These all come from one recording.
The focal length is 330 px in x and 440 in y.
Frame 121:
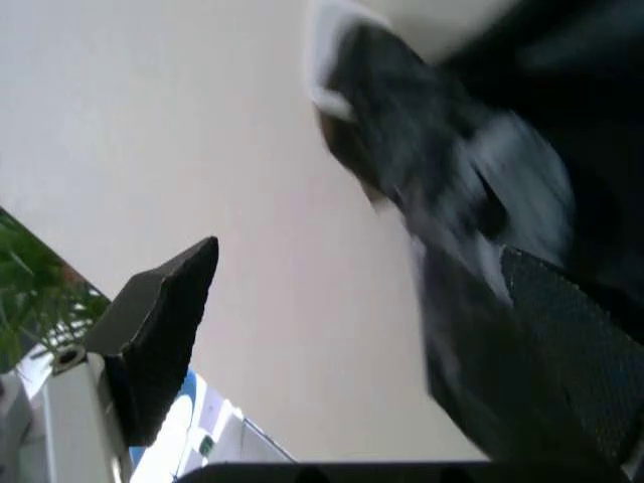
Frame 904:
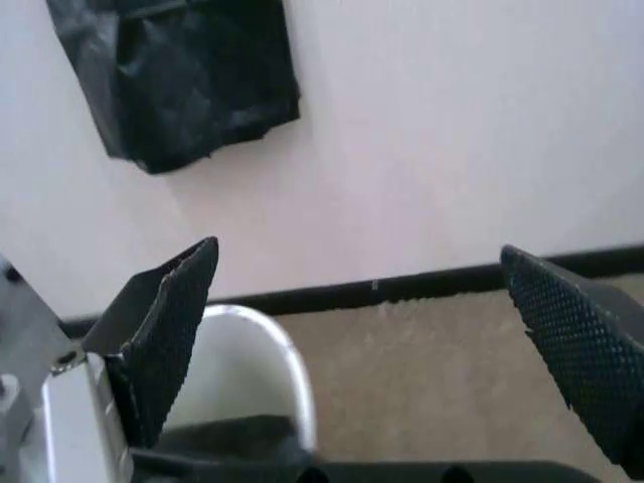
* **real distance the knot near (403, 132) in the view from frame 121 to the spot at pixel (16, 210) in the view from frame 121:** 93.1 cm
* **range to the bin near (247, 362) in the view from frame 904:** 41.7 cm
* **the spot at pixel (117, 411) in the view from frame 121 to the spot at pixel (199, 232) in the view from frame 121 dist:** 32.8 cm
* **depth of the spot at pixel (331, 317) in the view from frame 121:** 33.3 cm
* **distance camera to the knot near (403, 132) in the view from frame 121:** 14.9 cm
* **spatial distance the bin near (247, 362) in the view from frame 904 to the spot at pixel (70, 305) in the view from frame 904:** 63.3 cm
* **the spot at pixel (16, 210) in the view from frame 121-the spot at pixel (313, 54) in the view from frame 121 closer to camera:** The spot at pixel (313, 54) in the view from frame 121
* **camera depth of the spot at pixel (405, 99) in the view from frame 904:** 46.5 cm
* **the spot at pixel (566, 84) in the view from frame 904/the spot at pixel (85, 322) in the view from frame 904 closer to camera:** The spot at pixel (566, 84) in the view from frame 904
